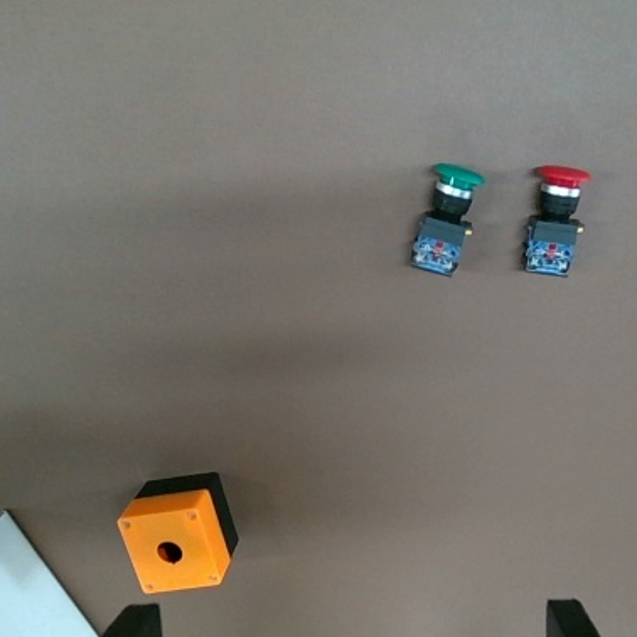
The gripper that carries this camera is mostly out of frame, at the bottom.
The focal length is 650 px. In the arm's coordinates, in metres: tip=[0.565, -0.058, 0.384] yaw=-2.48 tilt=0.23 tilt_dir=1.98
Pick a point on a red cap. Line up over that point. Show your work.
Red cap: pixel (565, 177)
Where the gripper would land: (407, 287)
Offset right in the picture ≈ 0.117 m
Offset up in the picture ≈ 0.087 m
Picture right, in the arm's axes = (cos(yaw), sin(yaw)) = (cos(-2.48), sin(-2.48)) = (-0.789, -0.614)
Picture up, in the arm's axes = (-sin(yaw), cos(yaw)) = (0.614, -0.789)
Move = offset right × picture right + offset up × picture up = 0.117 × (-0.789, -0.614) + 0.087 × (0.614, -0.789) = (-0.039, -0.140) m
Target = tip + move = (0.565, -0.058) + (-0.039, -0.140) = (0.526, -0.198) m
Length of the move = √((-0.039)² + (-0.140)²) = 0.145 m
Lined up to begin with (within 0.02 m)? 0.145 ≥ 0.02, so no
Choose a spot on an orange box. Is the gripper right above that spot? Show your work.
Orange box: pixel (179, 533)
Where the gripper would land: (407, 287)
Offset right in the picture ≈ -0.192 m
Offset up in the picture ≈ -0.196 m
Picture right, in the arm's axes = (cos(yaw), sin(yaw)) = (cos(-2.48), sin(-2.48)) = (-0.789, -0.614)
Picture up, in the arm's axes = (-sin(yaw), cos(yaw)) = (0.614, -0.789)
Move = offset right × picture right + offset up × picture up = -0.192 × (-0.789, -0.614) + (-0.196) × (0.614, -0.789) = (0.031, 0.273) m
Target = tip + move = (0.565, -0.058) + (0.031, 0.273) = (0.596, 0.215) m
Length of the move = √(0.031² + 0.273²) = 0.275 m
Lined up (within 0.02 m)? 0.275 ≥ 0.02, so no
